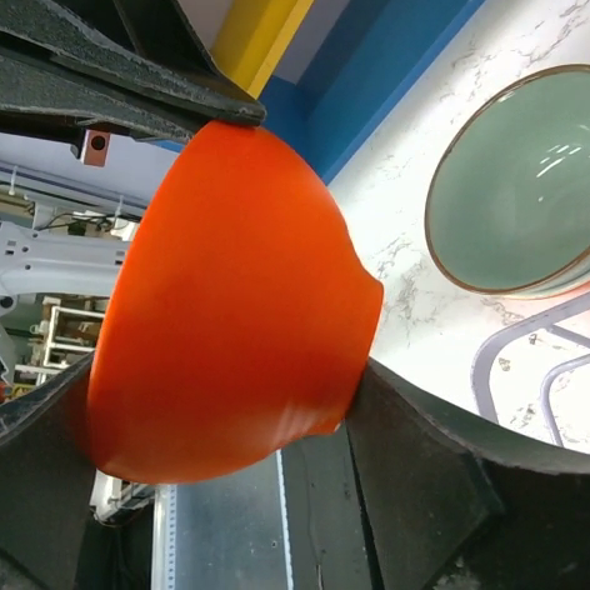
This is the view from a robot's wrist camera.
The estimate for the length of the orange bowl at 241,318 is 8.6 cm.
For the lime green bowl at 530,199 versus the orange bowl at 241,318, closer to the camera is the orange bowl.
